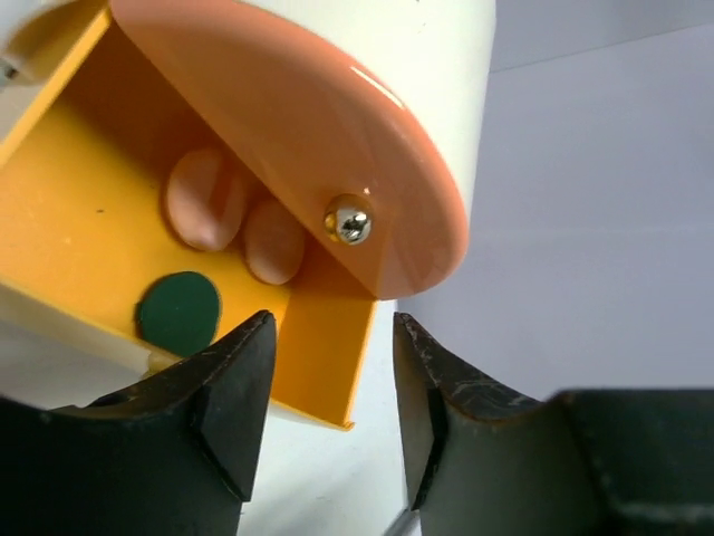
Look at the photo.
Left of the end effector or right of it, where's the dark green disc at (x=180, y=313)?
Easy: left.
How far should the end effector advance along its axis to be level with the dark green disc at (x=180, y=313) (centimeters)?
Still 5.1 centimeters.
